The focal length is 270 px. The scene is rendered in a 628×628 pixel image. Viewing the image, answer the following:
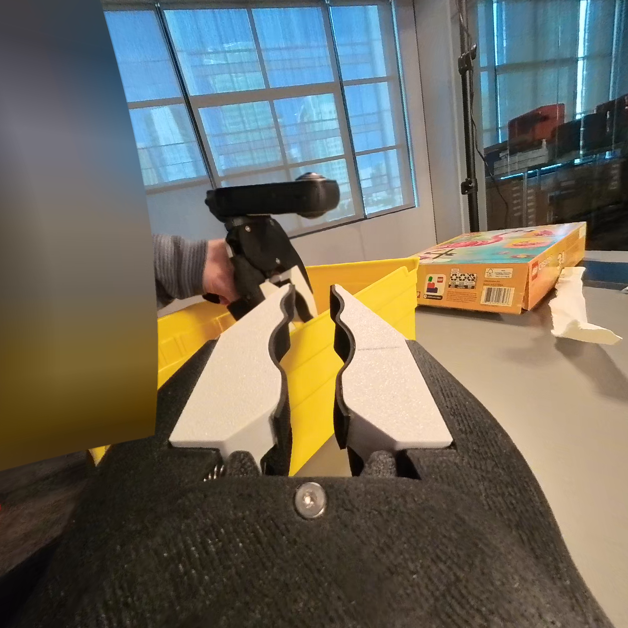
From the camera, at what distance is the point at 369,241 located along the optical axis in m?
3.200

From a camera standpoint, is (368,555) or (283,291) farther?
(283,291)

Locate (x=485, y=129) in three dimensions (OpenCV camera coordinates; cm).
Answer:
(217.8, -234.4, 347.8)

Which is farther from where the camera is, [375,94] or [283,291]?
[375,94]

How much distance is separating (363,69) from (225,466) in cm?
388.8

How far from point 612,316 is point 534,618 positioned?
370mm

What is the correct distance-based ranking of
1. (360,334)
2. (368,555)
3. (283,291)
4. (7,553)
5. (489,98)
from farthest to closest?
1. (489,98)
2. (7,553)
3. (283,291)
4. (360,334)
5. (368,555)

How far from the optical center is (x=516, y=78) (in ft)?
11.453

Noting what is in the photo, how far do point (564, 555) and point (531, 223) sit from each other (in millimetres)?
4143

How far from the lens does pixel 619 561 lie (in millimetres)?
116

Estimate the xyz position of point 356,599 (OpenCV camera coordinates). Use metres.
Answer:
(0.006, 0.041, 0.040)

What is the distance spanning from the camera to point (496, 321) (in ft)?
1.082

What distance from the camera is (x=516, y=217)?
3.135 m

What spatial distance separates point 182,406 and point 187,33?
3452 mm

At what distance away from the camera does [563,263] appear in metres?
0.385

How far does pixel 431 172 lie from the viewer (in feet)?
10.645

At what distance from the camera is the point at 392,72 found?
2989mm

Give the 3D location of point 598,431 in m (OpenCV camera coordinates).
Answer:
(0.176, 0.073, 0.171)

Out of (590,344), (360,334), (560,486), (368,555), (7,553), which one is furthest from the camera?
(7,553)

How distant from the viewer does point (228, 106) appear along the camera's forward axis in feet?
8.284

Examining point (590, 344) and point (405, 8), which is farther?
point (405, 8)

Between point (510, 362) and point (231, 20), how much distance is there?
3518mm

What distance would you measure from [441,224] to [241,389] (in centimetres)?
381.7
